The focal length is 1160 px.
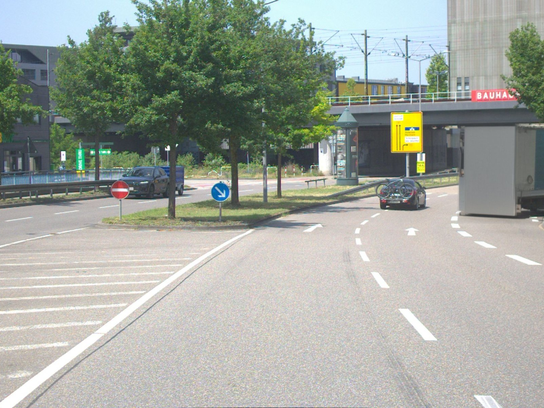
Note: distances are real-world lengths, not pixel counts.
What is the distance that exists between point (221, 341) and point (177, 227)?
23.7m

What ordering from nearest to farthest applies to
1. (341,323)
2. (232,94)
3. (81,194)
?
(341,323) → (232,94) → (81,194)

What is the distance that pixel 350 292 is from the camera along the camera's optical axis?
16.7 meters

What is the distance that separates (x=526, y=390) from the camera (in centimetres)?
894

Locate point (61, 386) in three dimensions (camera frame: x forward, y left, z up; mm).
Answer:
(8673, 1570, -1349)

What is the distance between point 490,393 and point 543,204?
44677 mm

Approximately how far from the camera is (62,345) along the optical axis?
35.3 feet

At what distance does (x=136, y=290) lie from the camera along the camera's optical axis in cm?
1631

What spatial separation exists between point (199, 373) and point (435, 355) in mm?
2357

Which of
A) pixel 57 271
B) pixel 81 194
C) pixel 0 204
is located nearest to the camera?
pixel 57 271

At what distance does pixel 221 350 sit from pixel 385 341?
1816mm

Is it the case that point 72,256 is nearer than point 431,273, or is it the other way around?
point 431,273

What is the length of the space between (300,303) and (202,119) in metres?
24.6

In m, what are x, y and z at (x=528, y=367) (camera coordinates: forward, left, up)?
(10.09, -2.22, -1.40)

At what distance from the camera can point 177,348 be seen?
1091 cm

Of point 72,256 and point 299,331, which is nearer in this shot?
point 299,331

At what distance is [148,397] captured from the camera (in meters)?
8.28

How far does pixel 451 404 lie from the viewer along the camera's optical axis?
824 cm

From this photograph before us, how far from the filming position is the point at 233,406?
313 inches

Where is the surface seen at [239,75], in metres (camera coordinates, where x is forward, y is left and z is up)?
(35.70, 0.99, 3.92)

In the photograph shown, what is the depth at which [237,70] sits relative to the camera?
118ft

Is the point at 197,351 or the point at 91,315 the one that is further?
the point at 91,315

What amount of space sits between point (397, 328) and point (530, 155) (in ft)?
126
